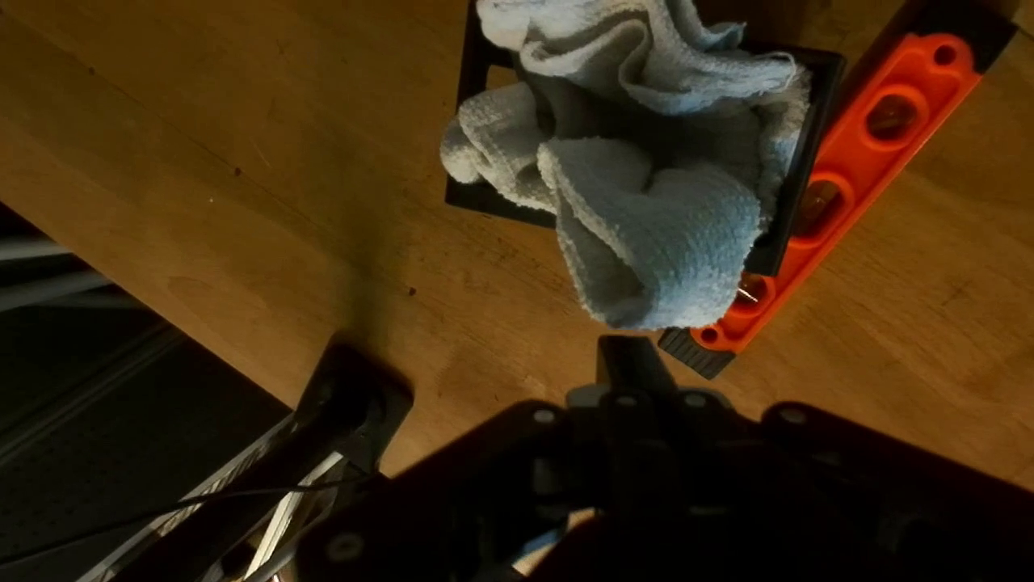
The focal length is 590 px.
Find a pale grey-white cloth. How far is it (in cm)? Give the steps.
Location: (636, 142)
Endpoints: (457, 114), (775, 195)
Size in the image = √((775 - 457)² + (195 - 114)²) = 328 px
Physical size ≈ 12.1 cm
Distance from the camera = focal length · physical size / size in the image = 590 · 12.1 / 328 = 21.8 cm
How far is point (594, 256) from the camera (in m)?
0.181
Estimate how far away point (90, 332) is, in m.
0.958
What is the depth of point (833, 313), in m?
0.349
